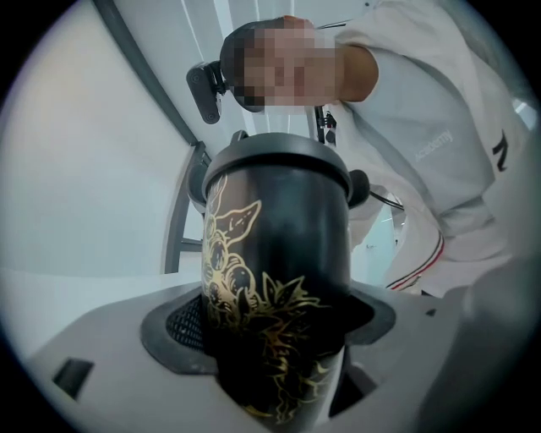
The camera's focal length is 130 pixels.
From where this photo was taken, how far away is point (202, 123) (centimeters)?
83.6 centimeters
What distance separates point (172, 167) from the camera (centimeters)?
81.7 centimeters
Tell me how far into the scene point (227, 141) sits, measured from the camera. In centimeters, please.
104.6 centimeters
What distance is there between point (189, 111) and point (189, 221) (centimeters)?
92.6 centimeters
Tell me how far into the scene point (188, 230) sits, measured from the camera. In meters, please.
1.023 meters
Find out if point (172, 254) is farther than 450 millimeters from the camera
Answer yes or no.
Yes
